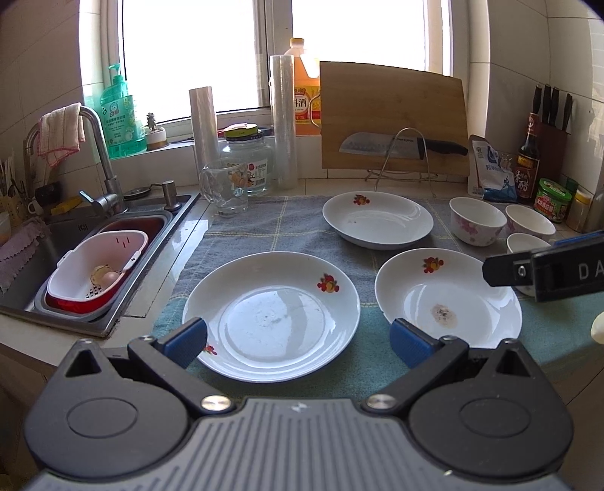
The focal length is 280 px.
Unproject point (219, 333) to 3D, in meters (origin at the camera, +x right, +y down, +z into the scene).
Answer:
(-0.084, 0.084, 0.280)

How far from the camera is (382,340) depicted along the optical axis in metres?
0.278

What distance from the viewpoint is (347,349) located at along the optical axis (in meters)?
0.264

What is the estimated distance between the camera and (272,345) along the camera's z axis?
0.891 ft

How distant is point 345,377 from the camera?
0.237 meters

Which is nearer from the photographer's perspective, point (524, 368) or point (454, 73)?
point (524, 368)

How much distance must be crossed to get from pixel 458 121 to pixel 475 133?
16.9 cm

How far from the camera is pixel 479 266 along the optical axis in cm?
32.0

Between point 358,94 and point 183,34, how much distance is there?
1.823ft

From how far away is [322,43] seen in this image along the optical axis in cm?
61.7

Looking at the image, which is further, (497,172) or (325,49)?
(325,49)

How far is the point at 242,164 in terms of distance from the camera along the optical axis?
1.578 feet

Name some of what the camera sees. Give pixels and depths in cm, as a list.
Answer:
- sink (68, 242): 65.4 cm

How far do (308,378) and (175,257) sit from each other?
0.954ft

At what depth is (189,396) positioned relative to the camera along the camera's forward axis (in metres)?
0.061

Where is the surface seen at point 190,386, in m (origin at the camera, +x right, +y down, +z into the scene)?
(-0.029, 0.036, 0.065)

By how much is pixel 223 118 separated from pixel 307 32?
1.126 ft
